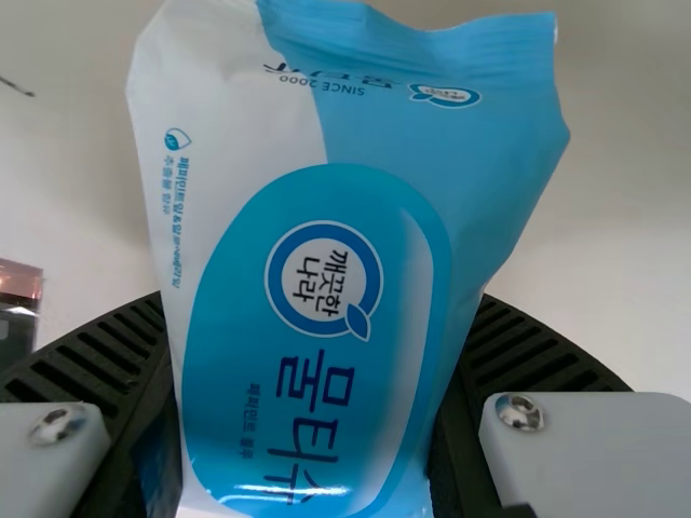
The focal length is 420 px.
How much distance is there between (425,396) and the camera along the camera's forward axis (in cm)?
8.0

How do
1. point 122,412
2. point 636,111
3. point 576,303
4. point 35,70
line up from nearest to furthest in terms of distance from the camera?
1. point 122,412
2. point 35,70
3. point 636,111
4. point 576,303

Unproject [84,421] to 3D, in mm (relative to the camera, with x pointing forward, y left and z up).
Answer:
(64, 40, -26)

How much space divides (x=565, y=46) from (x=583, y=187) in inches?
1.84

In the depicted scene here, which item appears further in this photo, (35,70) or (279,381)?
(35,70)

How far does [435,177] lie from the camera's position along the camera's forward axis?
7.3 centimetres

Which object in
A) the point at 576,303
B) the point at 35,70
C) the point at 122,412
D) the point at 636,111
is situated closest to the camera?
the point at 122,412

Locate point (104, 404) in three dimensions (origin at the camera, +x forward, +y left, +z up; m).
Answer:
(0.074, 0.043, -0.027)

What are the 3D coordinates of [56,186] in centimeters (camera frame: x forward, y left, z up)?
(12.6, 8.7, 2.0)

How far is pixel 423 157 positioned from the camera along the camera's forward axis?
72 millimetres

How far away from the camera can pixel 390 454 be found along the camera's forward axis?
0.268ft

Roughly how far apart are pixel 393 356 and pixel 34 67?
0.407ft

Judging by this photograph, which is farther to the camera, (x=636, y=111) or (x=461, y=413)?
(x=636, y=111)

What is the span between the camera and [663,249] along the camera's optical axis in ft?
0.520

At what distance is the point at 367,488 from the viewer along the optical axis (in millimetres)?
83

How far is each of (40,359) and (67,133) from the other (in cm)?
7.3

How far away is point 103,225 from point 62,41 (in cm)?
5.2

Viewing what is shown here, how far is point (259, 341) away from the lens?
3.02 inches

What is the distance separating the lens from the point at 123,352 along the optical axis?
0.085 metres

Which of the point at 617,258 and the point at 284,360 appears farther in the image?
the point at 617,258

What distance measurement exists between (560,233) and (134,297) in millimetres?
150

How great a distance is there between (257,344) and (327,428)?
21 mm

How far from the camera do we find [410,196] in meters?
0.072
